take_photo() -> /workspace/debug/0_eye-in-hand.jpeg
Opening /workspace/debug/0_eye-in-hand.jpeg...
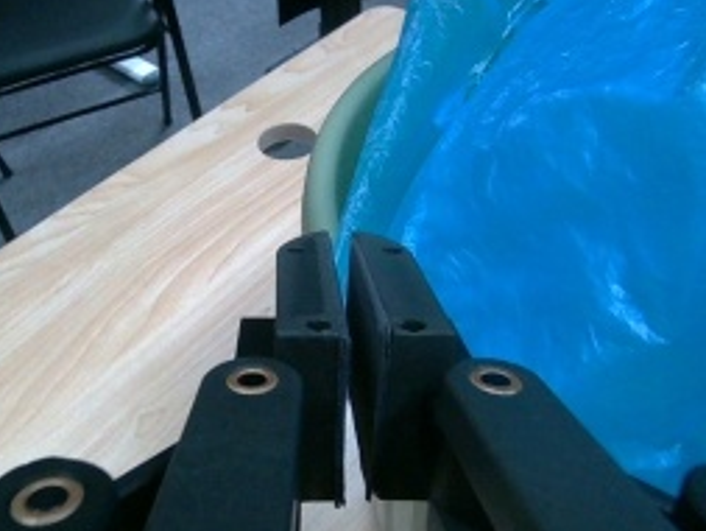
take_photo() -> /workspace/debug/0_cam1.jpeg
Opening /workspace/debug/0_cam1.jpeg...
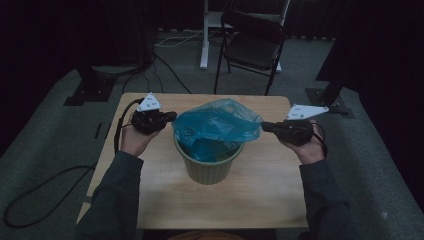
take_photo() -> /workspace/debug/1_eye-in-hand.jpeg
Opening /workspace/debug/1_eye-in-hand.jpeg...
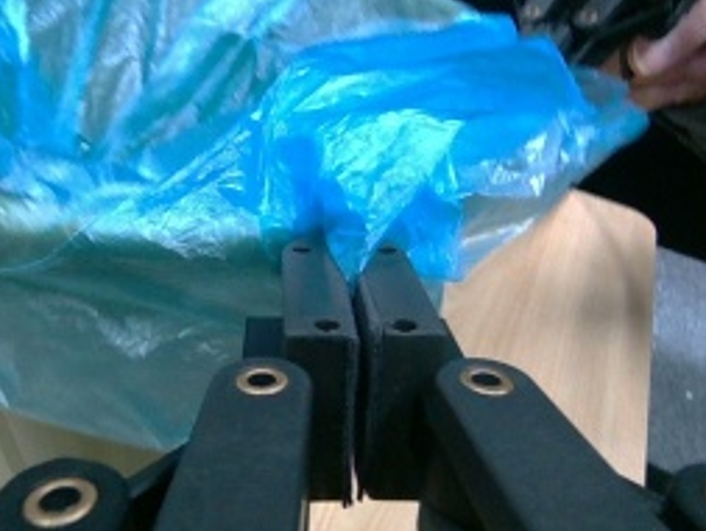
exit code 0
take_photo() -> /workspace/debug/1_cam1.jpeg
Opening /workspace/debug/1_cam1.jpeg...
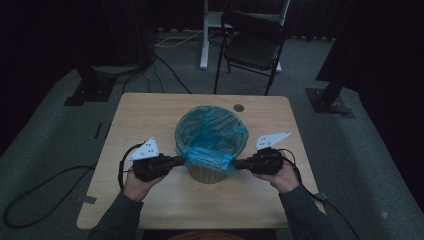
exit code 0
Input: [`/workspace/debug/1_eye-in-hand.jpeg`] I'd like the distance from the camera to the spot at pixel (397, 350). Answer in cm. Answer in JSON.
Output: {"value_cm": 7.9}
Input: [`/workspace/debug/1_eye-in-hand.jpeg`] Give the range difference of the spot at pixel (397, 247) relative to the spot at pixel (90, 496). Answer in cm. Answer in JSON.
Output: {"value_cm": 5.3}
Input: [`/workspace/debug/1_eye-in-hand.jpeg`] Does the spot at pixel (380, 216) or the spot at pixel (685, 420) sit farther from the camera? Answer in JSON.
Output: {"value": "spot at pixel (685, 420)"}
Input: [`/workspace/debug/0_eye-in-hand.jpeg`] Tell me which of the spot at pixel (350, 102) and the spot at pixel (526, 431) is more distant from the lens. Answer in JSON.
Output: {"value": "spot at pixel (350, 102)"}
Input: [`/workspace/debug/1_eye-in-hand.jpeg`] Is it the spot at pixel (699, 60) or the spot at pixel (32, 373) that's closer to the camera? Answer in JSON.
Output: {"value": "spot at pixel (32, 373)"}
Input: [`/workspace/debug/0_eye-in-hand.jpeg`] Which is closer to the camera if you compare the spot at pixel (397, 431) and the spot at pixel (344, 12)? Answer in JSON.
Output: {"value": "spot at pixel (397, 431)"}
